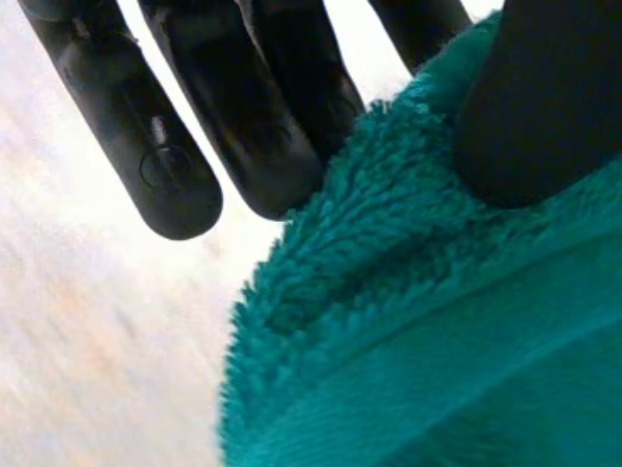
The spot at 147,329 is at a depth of 58 centimetres.
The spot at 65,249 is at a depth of 63 centimetres.
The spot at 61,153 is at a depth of 69 centimetres.
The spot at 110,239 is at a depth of 63 centimetres.
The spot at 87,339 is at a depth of 59 centimetres.
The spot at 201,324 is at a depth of 58 centimetres.
